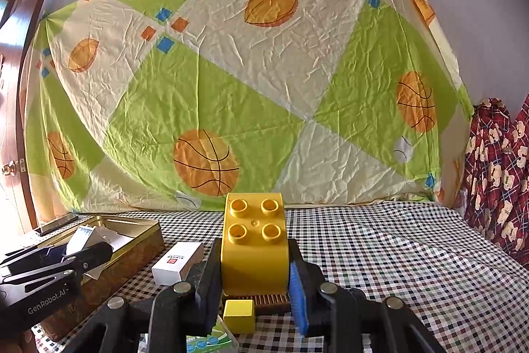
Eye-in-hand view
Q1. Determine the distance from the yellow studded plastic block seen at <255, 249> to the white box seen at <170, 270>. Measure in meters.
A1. 0.177

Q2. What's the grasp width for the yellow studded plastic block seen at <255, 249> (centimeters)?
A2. 3.1

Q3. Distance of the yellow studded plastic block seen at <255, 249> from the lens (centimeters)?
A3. 10.0

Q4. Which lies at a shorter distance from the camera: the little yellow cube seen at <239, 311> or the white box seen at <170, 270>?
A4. little yellow cube

